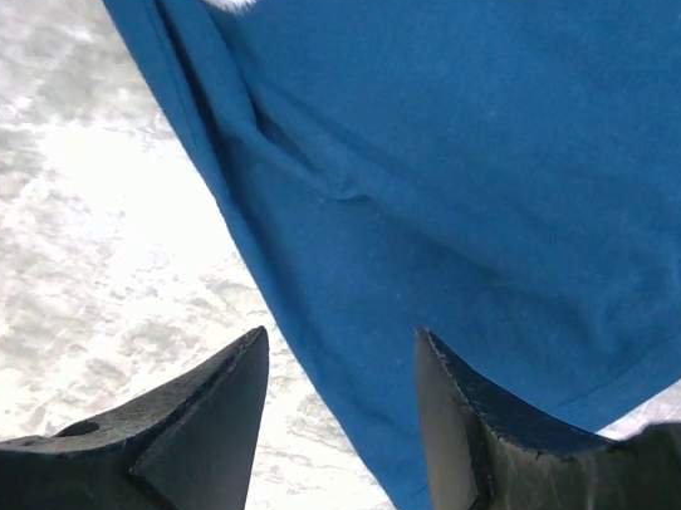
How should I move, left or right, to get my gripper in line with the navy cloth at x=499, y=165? Hmm, right.
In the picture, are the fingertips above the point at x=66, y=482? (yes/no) Yes.
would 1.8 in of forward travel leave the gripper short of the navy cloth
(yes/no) Yes.
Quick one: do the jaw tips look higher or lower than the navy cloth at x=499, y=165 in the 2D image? The jaw tips are lower in the 2D image.
